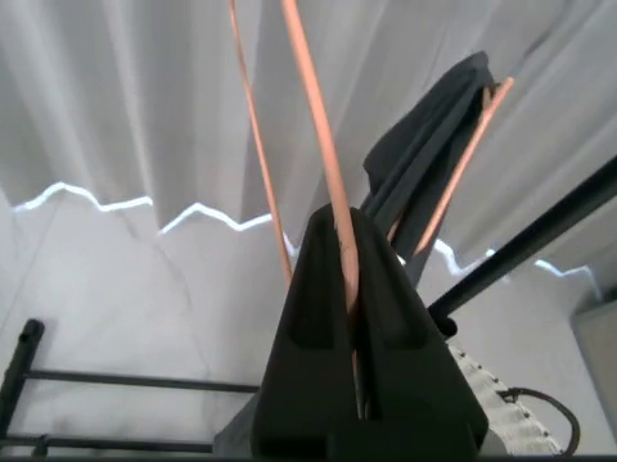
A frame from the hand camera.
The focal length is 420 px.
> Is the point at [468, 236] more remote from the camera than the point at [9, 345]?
Yep
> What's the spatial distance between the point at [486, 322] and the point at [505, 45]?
92 cm
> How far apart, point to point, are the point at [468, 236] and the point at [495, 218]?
12 cm
